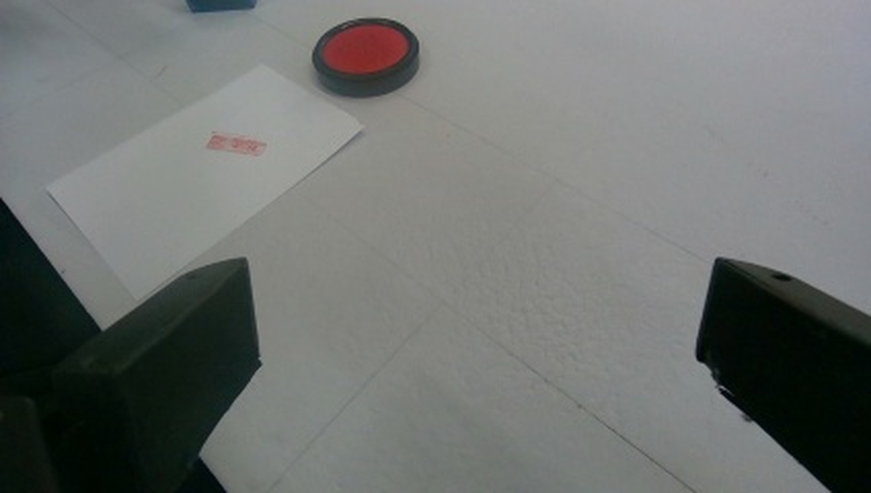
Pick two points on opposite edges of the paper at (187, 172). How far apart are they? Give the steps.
Actual span ≈ 14.5 cm
Opposite edges: (93, 244), (300, 89)
Span in pixels = sqrt((300 - 93)^2 + (244 - 89)^2) = 259 px
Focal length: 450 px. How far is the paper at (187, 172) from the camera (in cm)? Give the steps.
Distance = focal length * actual span / span in pixels = 450 * 14.5 / 259 = 25.2 cm
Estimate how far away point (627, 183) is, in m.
0.230
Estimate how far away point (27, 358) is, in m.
0.193
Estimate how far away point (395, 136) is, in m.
0.257
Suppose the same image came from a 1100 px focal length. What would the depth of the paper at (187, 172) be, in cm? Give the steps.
Distance = focal length * actual span / span in pixels = 1100 * 14.5 / 259 = 61.6 cm
